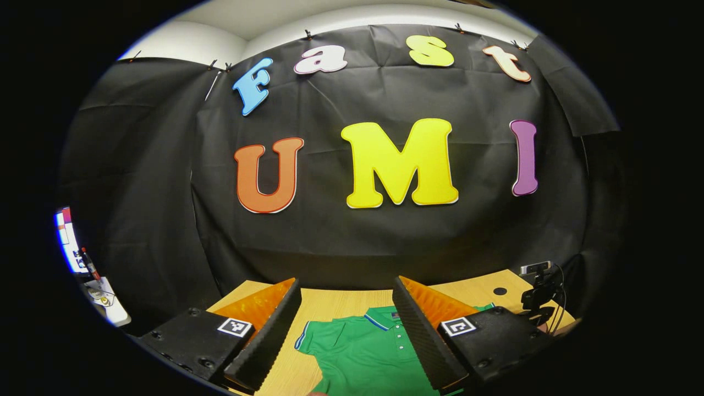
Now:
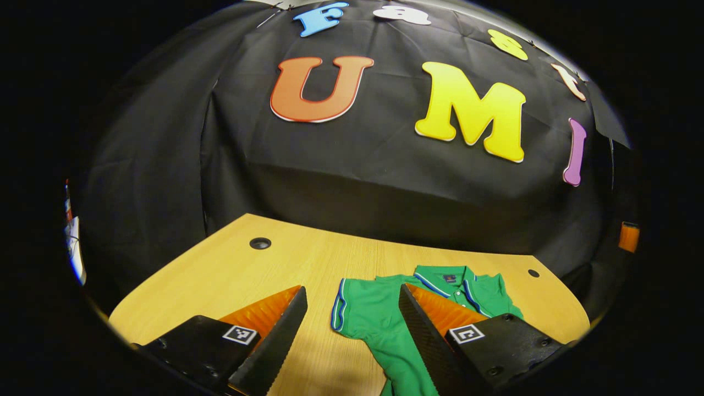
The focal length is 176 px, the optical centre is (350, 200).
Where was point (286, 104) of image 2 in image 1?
[250, 198]
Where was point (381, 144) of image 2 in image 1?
[323, 222]
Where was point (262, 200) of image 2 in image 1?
[255, 271]
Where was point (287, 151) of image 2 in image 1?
[261, 236]
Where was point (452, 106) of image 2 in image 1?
[374, 171]
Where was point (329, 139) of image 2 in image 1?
[285, 225]
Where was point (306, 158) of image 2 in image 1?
[274, 240]
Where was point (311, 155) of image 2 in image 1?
[277, 238]
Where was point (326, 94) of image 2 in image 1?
[275, 185]
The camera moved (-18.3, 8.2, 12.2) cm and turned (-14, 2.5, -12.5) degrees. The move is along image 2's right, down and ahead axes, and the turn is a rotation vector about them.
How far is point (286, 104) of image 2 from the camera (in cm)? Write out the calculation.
In image 1: (250, 198)
Lens distortion: too large to triangulate
Estimated depth ≈ 38.5 cm
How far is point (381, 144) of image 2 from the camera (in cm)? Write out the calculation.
In image 1: (323, 222)
Lens distortion: too large to triangulate
Estimated depth ≈ 40.4 cm
